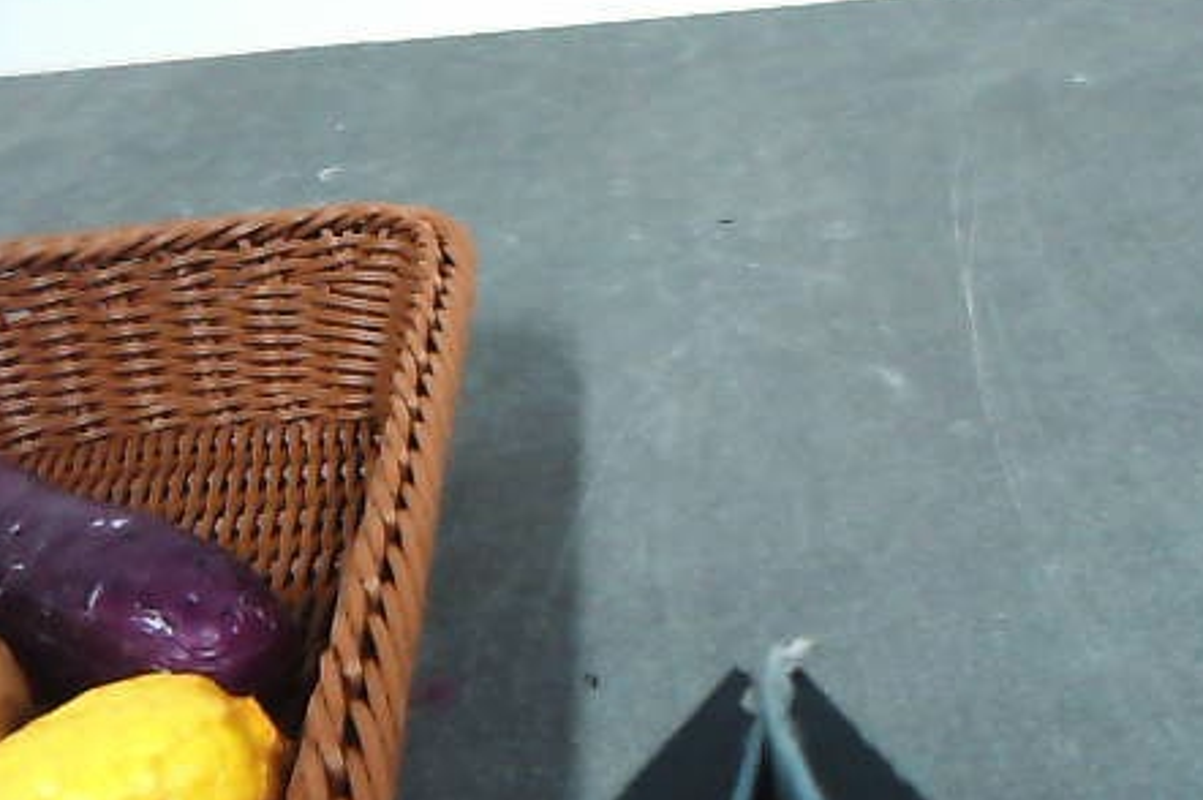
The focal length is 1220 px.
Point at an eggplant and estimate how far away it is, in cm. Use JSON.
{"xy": [102, 594], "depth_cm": 24.0}
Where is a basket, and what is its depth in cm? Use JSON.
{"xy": [243, 376], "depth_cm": 36.1}
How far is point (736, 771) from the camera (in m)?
0.101
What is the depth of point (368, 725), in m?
0.199
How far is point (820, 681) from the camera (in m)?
0.285
